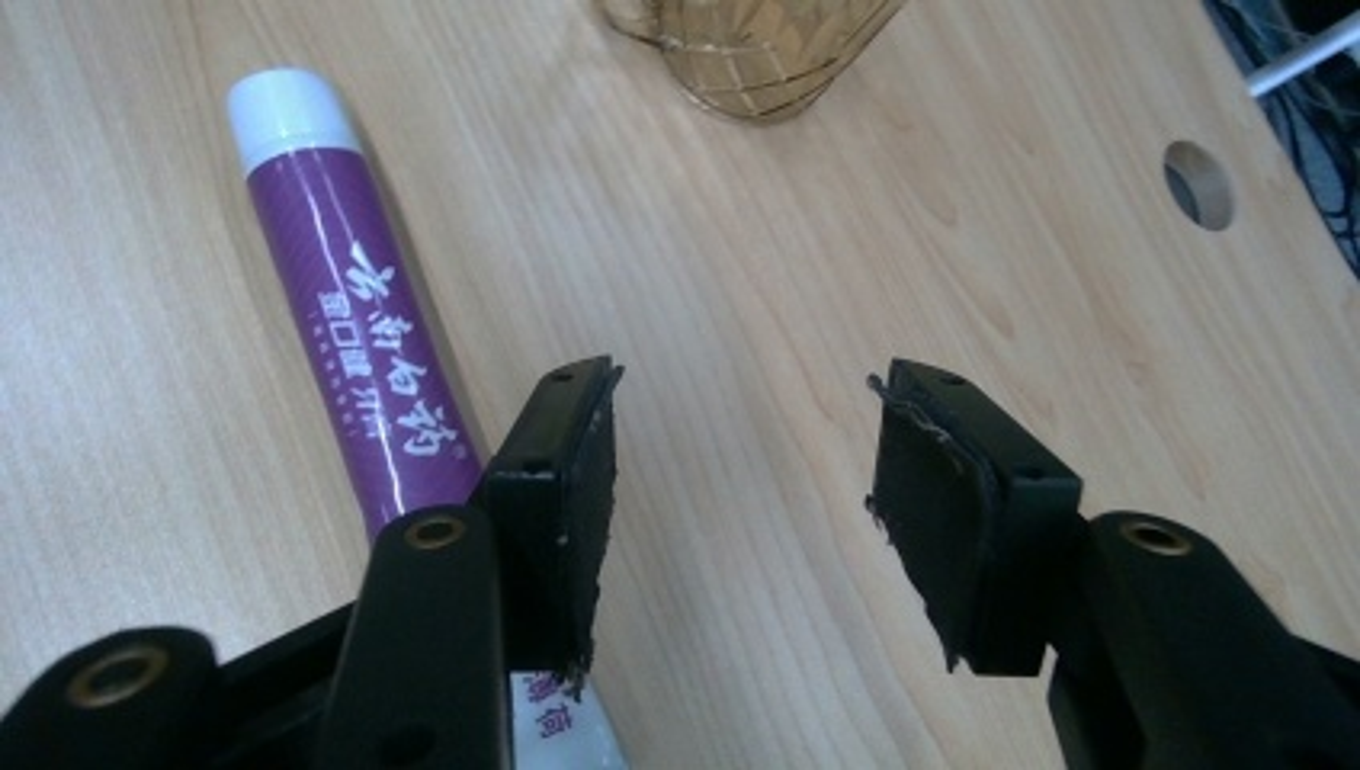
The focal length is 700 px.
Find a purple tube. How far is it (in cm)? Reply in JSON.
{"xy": [412, 463], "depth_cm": 16.3}
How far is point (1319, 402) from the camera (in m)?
0.336
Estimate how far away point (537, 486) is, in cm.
7.1
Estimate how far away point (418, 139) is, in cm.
20.9
